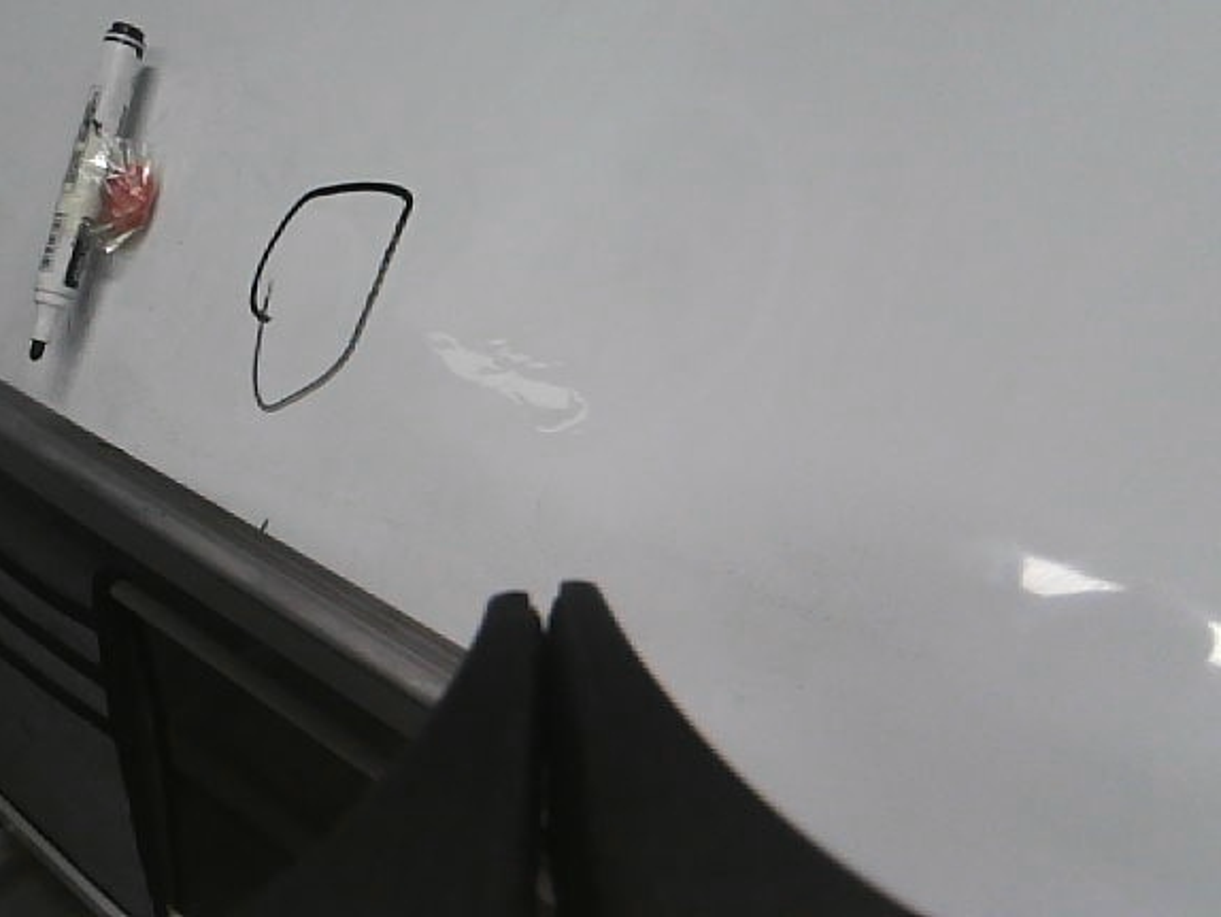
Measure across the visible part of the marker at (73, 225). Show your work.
True size ≈ 13.6 cm
Edges: (38, 357), (129, 25)
Size in the image = √((129 - 38)² + (357 - 25)²) = 344 px
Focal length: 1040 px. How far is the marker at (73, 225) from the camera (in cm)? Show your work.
Depth = focal length × true size / size in the image = 1040 × 13.6 / 344 = 41.1 cm
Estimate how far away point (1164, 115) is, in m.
0.252
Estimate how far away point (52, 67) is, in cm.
47.1
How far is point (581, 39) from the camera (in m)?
0.338
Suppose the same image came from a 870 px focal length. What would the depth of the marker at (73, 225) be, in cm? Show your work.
Depth = focal length × true size / size in the image = 870 × 13.6 / 344 = 34.4 cm
